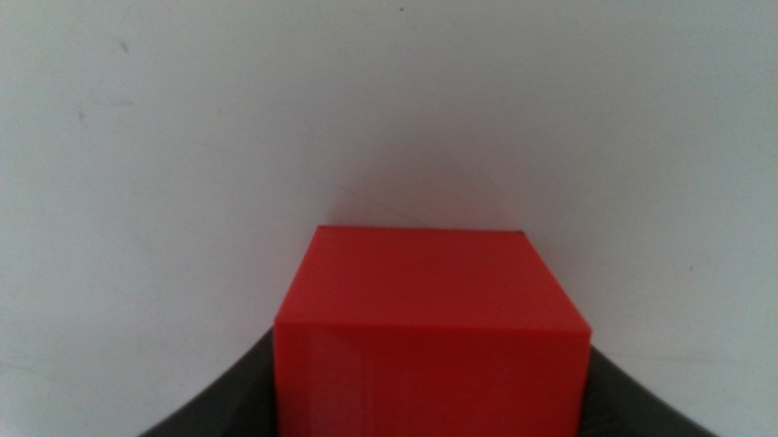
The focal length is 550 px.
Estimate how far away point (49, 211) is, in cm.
13.0
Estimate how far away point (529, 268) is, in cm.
10.4
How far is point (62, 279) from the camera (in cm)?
13.5
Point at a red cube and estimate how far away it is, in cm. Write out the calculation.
Location: (433, 333)
Edge pixels: (274, 331), (590, 331)
Size in the image = 590 - 274 = 316 px
Real size: about 4.7 cm
Distance from the camera = focal length * real size / size in the image = 550 * 4.7 / 316 = 8.2 cm
